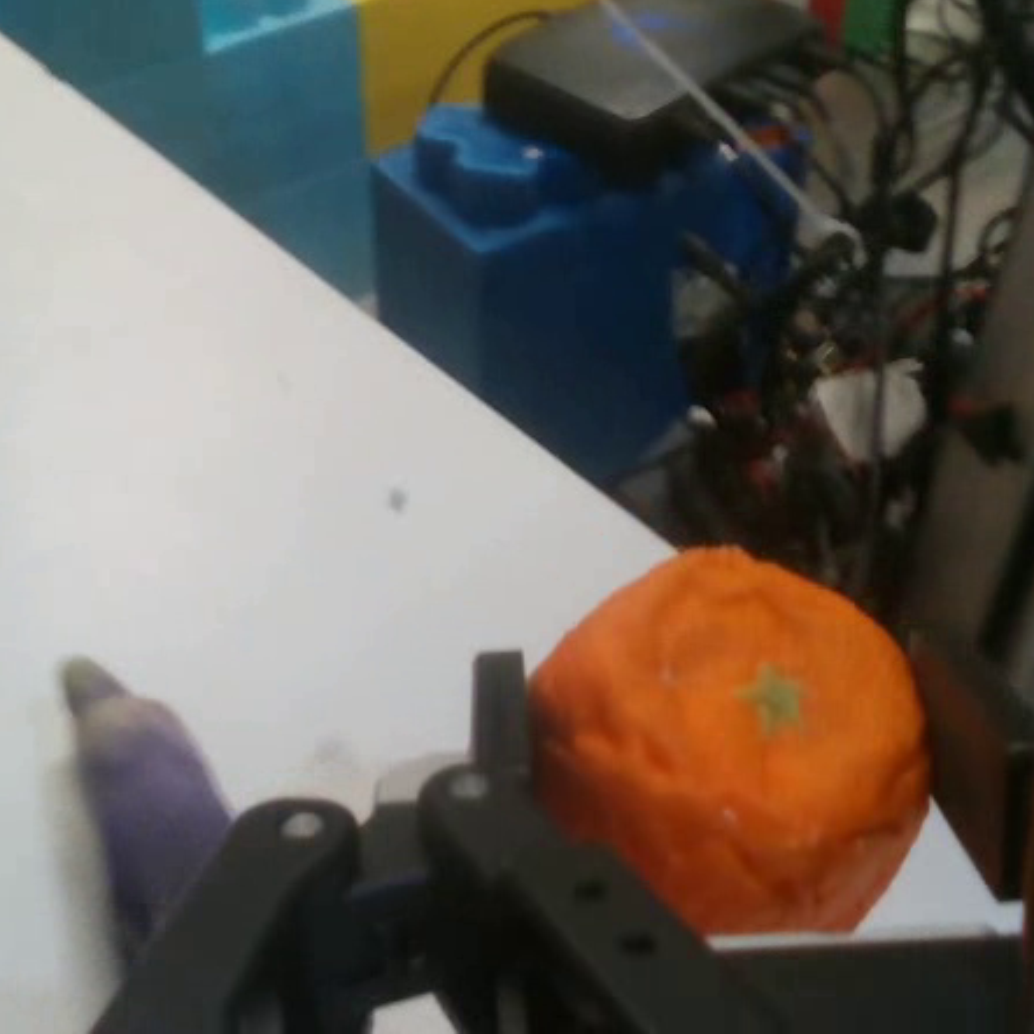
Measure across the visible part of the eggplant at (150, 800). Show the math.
True size ≈ 2.5 cm
Edges: (88, 816), (217, 785)
Size in the image = sqrt((217 - 88)^2 + (816 - 785)^2) = 133 px
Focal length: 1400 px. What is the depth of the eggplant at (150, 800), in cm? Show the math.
Distance from the camera = focal length * true size / size in the image = 1400 * 2.5 / 133 = 26.3 cm
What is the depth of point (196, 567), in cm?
37.1
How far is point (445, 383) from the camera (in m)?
0.43
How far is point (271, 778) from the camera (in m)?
0.32
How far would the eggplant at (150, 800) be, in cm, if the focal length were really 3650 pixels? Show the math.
Distance from the camera = focal length * true size / size in the image = 3650 * 2.5 / 133 = 68.6 cm
